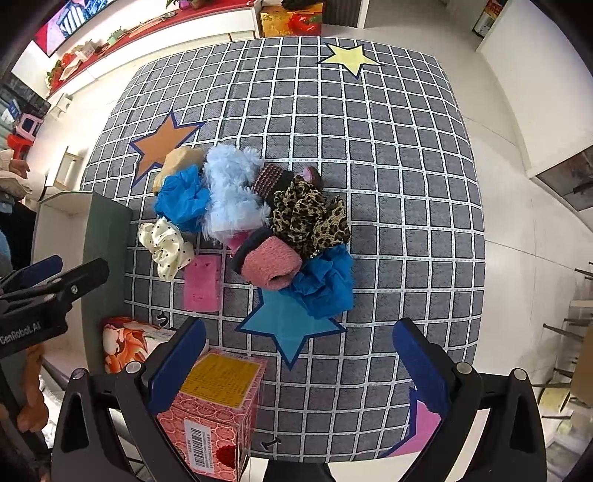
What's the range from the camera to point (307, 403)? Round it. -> 26cm
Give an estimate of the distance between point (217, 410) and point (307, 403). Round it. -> 16cm
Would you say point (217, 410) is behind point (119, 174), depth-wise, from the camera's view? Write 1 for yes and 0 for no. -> 0
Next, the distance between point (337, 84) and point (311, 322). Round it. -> 37cm
